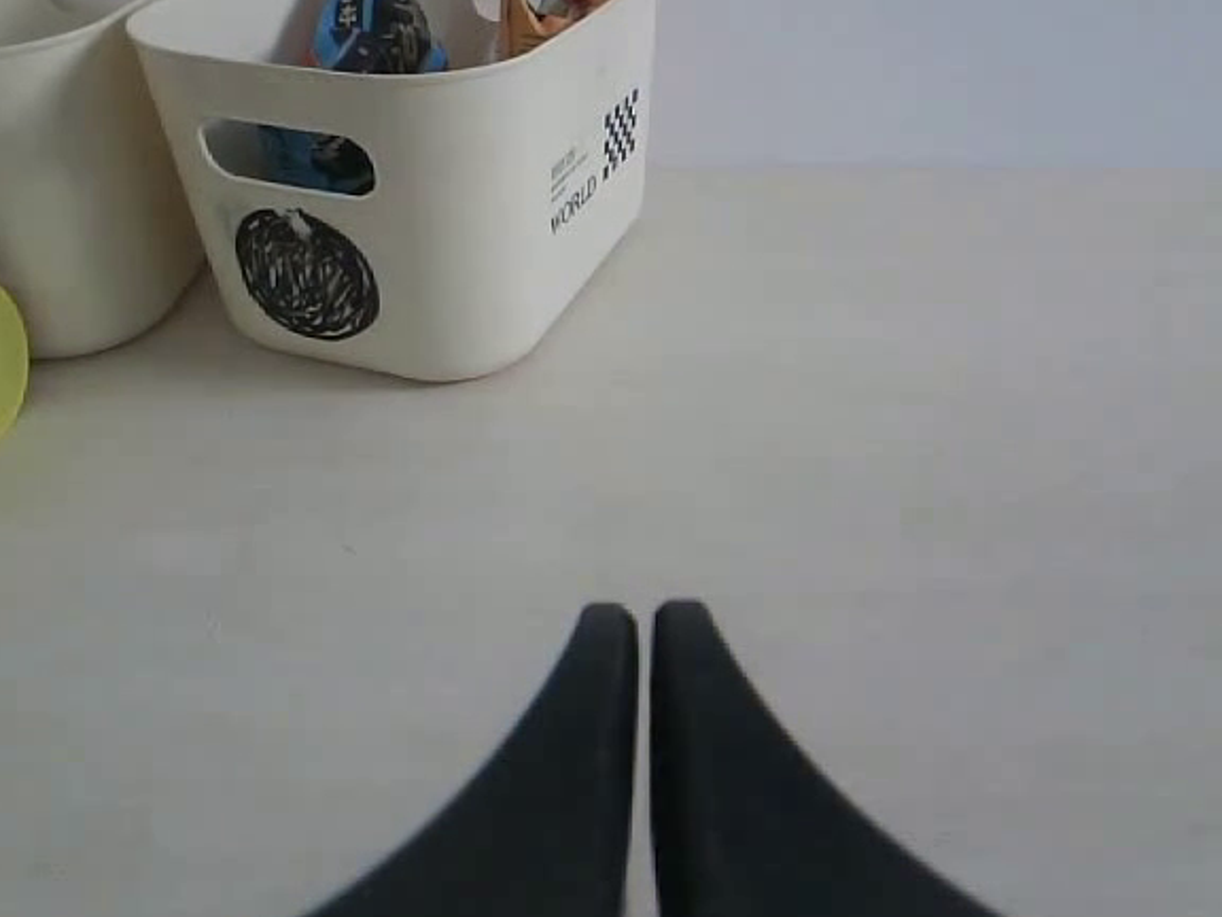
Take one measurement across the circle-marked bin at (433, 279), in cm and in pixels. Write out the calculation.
Real size ~ 23.0 cm
Opposite edges: (177, 156), (643, 156)
Size in pixels = 643 - 177 = 466 px
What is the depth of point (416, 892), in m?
0.06
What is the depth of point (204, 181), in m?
0.43
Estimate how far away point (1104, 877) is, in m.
0.28
